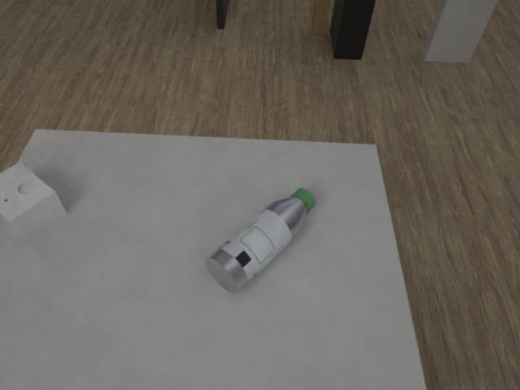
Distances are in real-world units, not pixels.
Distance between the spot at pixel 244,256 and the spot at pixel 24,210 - 25.2 centimeters
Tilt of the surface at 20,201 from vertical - 90 deg
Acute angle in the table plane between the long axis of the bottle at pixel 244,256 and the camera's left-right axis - 48 deg
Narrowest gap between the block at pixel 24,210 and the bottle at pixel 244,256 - 19.6 centimeters
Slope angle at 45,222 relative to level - 90 deg
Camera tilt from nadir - 40 deg
